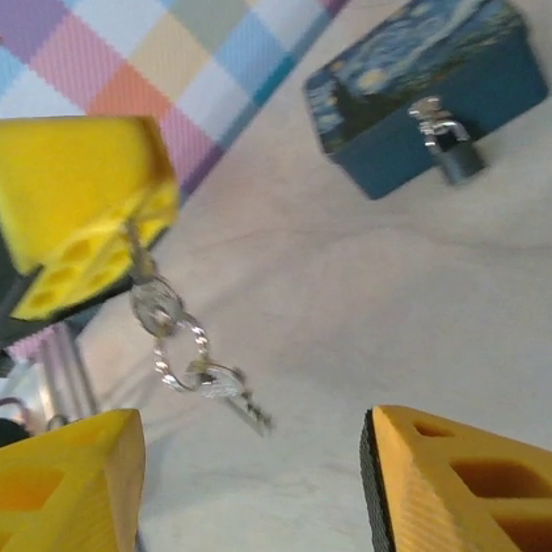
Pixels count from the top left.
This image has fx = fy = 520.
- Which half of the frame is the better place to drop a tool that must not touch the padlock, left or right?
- left
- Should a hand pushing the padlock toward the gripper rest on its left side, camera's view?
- no
